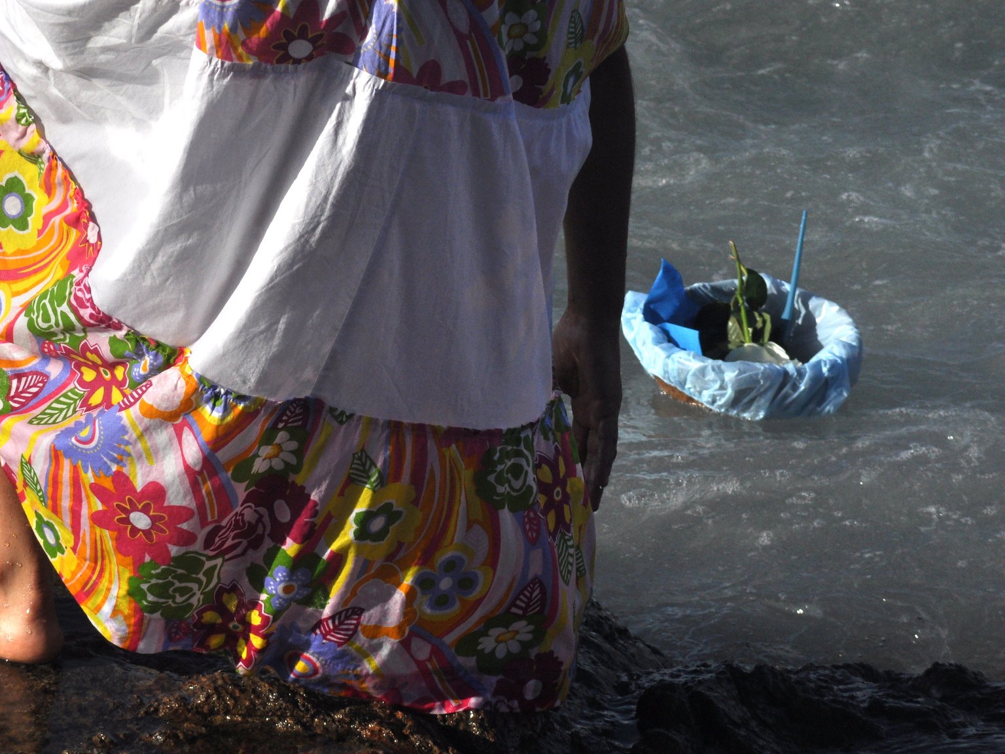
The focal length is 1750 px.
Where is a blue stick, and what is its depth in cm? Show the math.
Pixel: (793, 278)
Opposite edges: (784, 340), (805, 209)
Apparent size = √((805 − 784)² + (340 − 209)²) = 133 px
Actual size ≈ 22.2 cm
Depth = focal length × actual size / apparent size = 1750 × 22.2 / 133 = 292.1 cm
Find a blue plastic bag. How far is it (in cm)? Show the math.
Pixel: (756, 380)
Opposite edges: (630, 345), (858, 366)
Apparent size = √((858 − 630)² + (366 − 345)²) = 229 px
Actual size ≈ 35.9 cm
Depth = focal length × actual size / apparent size = 1750 × 35.9 / 229 = 274.3 cm
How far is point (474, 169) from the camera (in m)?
1.01
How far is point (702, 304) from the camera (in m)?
3.11
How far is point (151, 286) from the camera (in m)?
1.02
